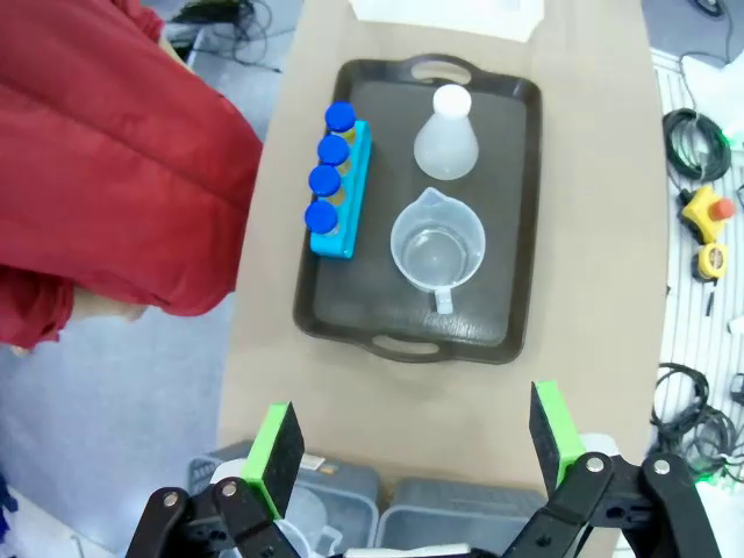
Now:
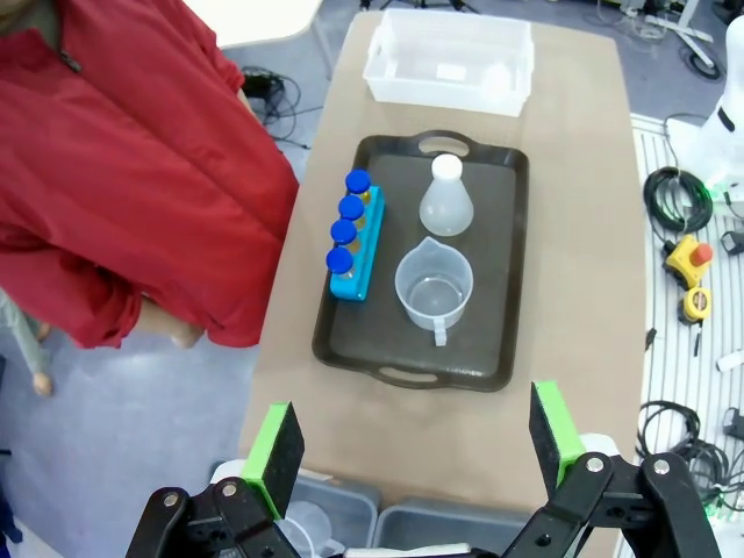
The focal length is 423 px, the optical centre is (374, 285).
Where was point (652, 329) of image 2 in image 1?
[666, 286]
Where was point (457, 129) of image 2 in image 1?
[456, 53]
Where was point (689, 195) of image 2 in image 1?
[707, 141]
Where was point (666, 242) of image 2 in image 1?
[682, 190]
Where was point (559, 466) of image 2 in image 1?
on the gripper
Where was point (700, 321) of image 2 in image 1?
[714, 279]
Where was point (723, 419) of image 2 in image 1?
[731, 384]
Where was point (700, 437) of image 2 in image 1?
[708, 403]
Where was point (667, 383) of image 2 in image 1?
[678, 343]
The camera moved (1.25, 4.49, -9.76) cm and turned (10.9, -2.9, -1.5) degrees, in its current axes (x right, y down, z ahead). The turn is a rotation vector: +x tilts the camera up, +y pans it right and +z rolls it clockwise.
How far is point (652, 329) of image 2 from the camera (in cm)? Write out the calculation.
Same point in image 1: (666, 286)
Lens distortion: too large to triangulate
Depth ≈ 67.0 cm
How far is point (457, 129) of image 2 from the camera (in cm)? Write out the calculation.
Same point in image 1: (456, 53)
Lens distortion: too large to triangulate
Depth ≈ 70.5 cm
